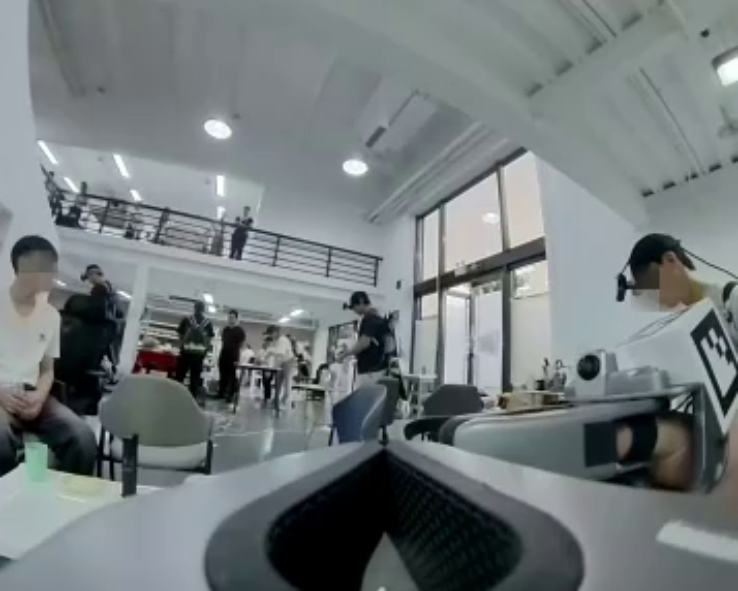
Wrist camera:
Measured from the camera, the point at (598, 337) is 9.3 feet away.
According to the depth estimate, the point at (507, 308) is 14.9 feet from the camera.
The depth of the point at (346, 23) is 3.8 feet.
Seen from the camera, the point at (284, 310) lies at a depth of 24.4 feet.
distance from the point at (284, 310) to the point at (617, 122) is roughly 23.3 feet
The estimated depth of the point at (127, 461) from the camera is 2.1 feet.
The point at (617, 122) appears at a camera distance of 5.6 feet.
